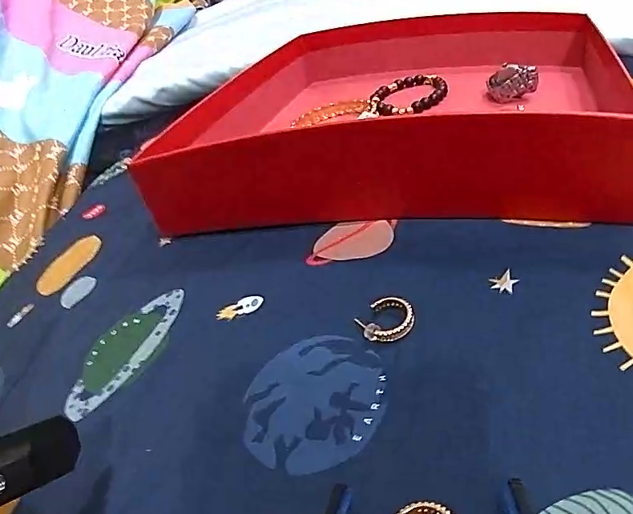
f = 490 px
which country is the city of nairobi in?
kenya

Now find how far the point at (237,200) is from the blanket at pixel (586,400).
17.9 cm

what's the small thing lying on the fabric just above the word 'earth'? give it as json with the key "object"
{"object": "hoop earring"}

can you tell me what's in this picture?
a red open box with bracelets and a silvery piece of jewellery in it sits on dark blue space-themed fabric, with a hoop earring lying in front of it and parts of a gripper at the edges.

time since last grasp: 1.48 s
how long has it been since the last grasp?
1.48 s

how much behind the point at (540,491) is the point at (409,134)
8.2 cm

